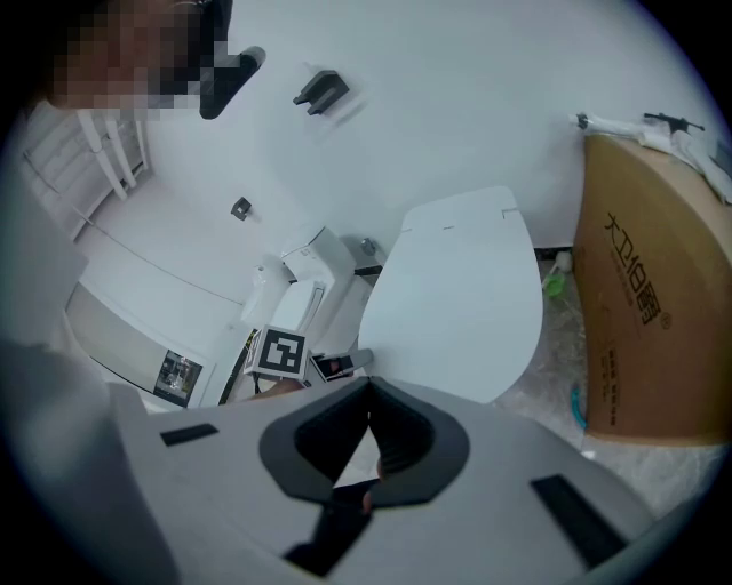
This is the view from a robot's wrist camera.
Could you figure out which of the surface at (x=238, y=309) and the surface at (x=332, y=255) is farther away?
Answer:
the surface at (x=238, y=309)
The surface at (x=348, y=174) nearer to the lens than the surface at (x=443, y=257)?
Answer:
no
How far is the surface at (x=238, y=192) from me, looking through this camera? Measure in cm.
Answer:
102.9 cm
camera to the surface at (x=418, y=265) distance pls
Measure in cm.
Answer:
49.1 cm
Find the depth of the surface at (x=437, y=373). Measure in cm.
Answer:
31.7 cm
